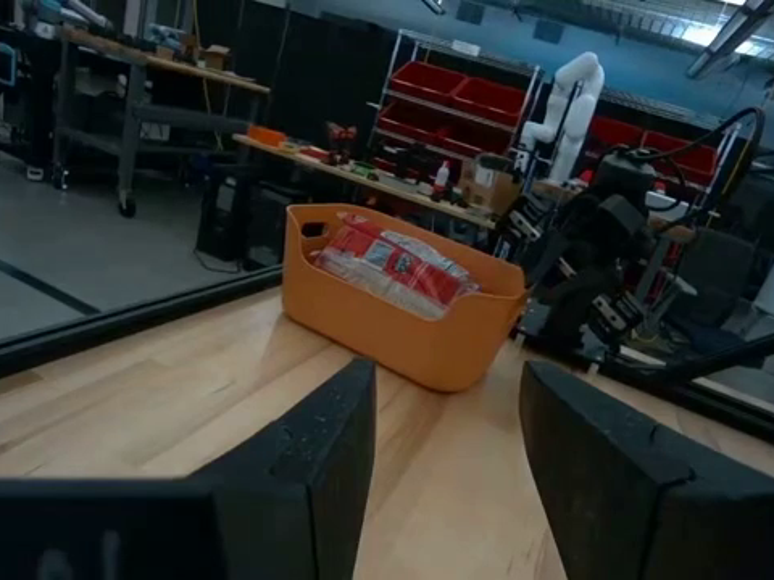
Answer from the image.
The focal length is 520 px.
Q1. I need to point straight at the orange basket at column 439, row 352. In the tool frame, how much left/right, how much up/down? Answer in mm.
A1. Right by 20 millimetres, then down by 177 millimetres.

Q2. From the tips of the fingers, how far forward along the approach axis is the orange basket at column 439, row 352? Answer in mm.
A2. 377 millimetres.

